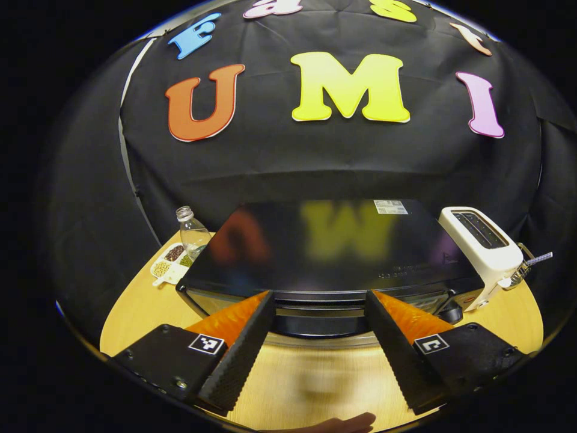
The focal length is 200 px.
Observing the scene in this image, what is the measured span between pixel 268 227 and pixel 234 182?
1.350 feet

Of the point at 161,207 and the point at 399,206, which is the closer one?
the point at 399,206

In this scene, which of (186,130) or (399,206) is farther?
(186,130)

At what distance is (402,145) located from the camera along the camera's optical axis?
0.442 meters

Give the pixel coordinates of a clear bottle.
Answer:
[191,224]

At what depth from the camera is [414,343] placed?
55mm

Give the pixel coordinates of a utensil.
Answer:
(540, 258)

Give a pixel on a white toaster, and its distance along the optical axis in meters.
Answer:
(481, 240), 0.185 meters

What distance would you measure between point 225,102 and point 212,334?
63.3 centimetres

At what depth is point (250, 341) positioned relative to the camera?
8.7 centimetres

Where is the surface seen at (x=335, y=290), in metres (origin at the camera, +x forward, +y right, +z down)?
(0.143, 0.037, 0.069)

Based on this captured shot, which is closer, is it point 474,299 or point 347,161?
point 474,299

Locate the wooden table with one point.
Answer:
(139, 307)

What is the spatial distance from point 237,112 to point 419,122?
1.754 feet

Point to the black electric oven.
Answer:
(331, 252)

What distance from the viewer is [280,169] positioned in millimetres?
562

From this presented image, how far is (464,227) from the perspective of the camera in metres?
0.224

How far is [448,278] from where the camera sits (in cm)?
12.1

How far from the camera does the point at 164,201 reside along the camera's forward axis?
2.207ft

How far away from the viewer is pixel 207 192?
628 millimetres

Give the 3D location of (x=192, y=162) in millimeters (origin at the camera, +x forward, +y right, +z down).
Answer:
(581, -340, -207)

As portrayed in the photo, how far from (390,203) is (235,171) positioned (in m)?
0.477
